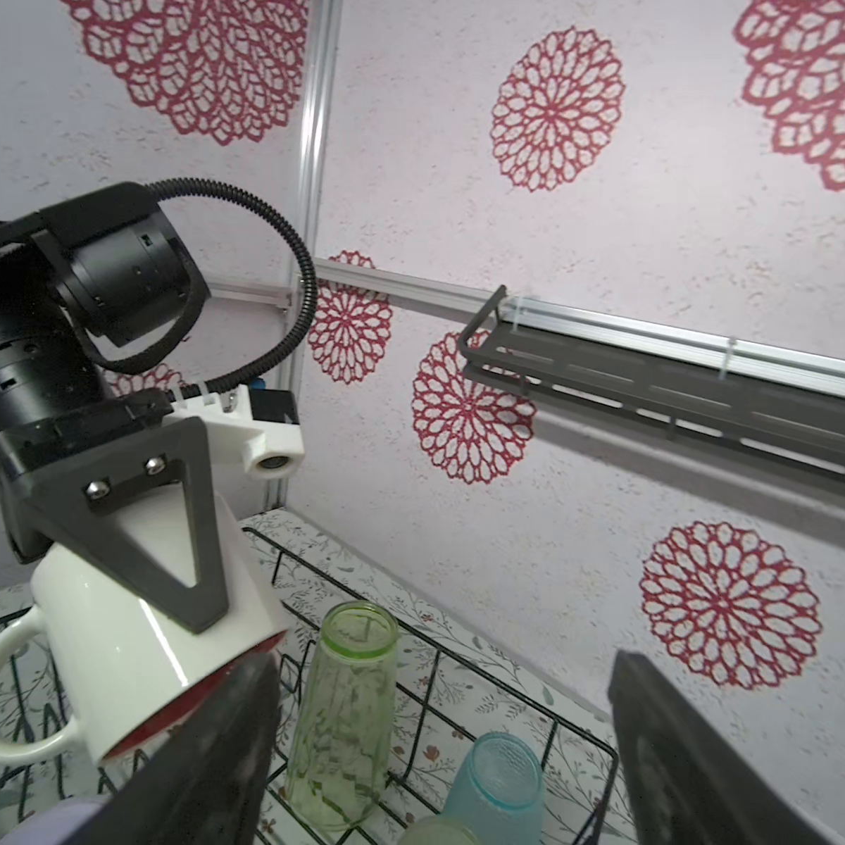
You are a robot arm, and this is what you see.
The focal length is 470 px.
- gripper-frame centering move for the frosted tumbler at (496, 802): right 3.5 cm and down 26.3 cm
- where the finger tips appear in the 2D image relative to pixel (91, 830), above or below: above
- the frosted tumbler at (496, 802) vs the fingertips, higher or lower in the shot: lower
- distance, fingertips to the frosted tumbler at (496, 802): 28.5 cm
